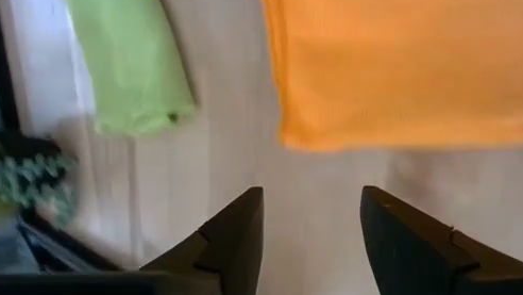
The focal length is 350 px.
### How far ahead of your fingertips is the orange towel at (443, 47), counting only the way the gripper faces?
8.1 centimeters

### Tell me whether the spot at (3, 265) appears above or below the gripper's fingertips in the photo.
below

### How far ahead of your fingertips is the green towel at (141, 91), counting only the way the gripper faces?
17.5 centimeters

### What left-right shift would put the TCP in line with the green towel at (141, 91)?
11.9 centimeters to the left

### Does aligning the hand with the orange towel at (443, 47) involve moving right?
yes

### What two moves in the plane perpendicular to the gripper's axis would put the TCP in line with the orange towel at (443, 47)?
7.2 centimeters to the right, 4.3 centimeters up

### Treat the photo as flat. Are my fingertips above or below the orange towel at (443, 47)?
below

